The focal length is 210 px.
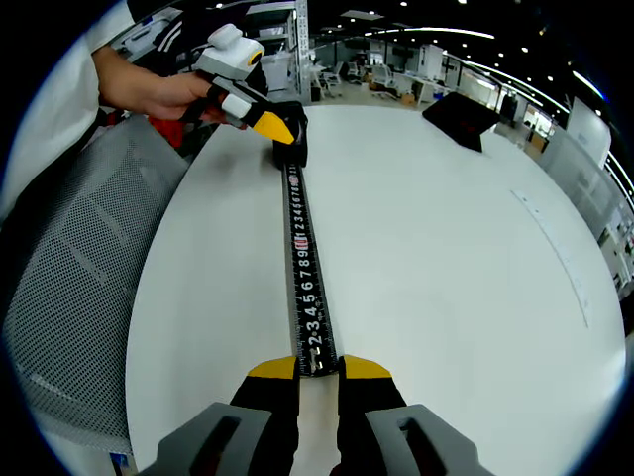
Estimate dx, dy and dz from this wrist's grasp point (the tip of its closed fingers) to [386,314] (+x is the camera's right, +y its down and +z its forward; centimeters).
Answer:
(4.6, -1.5, 2.1)

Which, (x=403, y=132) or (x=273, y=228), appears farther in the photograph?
(x=403, y=132)

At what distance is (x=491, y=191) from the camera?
248mm

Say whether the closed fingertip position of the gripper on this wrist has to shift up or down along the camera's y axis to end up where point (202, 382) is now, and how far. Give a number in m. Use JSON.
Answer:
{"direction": "down", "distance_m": 0.033}

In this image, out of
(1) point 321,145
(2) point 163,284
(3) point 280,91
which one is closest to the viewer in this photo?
(2) point 163,284

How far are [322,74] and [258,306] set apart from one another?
4.95m

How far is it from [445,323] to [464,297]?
34 millimetres

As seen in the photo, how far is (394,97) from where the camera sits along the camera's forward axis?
318.1cm

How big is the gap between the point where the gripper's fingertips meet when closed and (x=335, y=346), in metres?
0.006

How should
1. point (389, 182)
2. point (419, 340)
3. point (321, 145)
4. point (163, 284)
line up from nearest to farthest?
point (419, 340) < point (163, 284) < point (389, 182) < point (321, 145)

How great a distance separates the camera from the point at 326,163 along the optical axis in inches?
10.69

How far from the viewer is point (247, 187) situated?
24.3cm

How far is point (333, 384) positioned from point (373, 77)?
5.03 metres

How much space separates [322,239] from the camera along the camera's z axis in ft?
0.62

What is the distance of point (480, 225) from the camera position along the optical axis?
202mm

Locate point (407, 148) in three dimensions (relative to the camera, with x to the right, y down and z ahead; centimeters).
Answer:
(15.3, -18.0, 30.9)

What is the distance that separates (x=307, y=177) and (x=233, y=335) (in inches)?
7.81

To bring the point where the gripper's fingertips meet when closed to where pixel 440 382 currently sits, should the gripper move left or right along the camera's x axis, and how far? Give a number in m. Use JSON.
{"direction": "right", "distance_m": 0.083}

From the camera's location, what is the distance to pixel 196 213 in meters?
0.22

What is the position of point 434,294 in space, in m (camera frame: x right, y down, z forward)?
(0.096, 0.035, 0.154)

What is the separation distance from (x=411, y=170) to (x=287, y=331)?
0.26m

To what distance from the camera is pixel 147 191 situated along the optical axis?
0.728 feet

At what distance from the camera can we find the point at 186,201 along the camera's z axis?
237 millimetres

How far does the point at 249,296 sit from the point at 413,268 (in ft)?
0.46

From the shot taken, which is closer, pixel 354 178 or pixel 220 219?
pixel 220 219

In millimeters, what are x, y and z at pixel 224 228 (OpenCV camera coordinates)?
(-99, -24, 202)

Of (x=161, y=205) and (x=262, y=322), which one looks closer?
(x=262, y=322)
